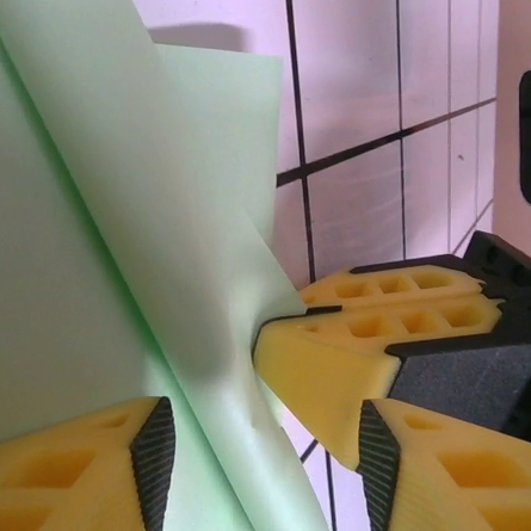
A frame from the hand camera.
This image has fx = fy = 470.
1. From the wrist camera view, how far is the thin pale mint-green paper sheet at (202, 273) from the fingertips?
32 mm
